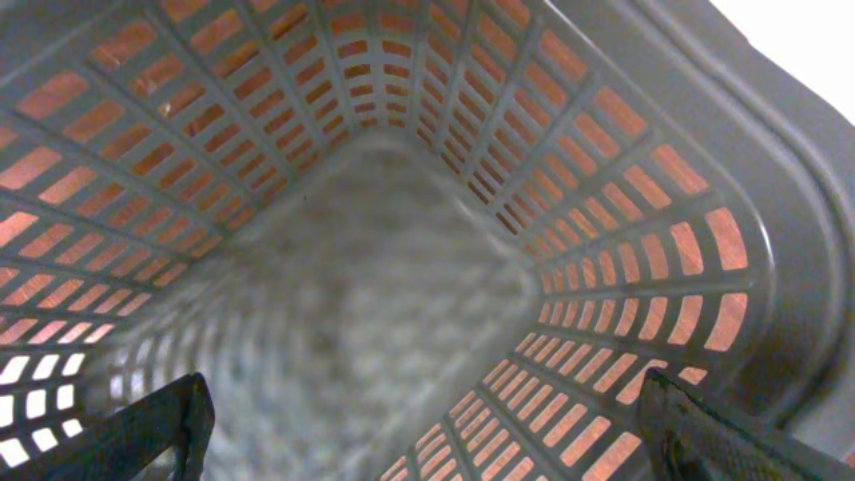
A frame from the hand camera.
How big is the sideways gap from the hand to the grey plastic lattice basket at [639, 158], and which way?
I need to move sideways to line up with the grey plastic lattice basket, and the move is 0.095 metres right.
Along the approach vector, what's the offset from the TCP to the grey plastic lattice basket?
The remaining forward travel before the fingers are even with the grey plastic lattice basket is 0.119 metres.
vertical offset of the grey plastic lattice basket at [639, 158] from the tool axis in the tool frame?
The gripper's vertical error to the grey plastic lattice basket at [639, 158], expressed in its own frame, is 0.021 metres up.
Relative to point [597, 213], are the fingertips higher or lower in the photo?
The fingertips are lower in the photo.
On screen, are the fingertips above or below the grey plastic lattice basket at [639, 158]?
The fingertips appear below the grey plastic lattice basket at [639, 158] in the camera image.
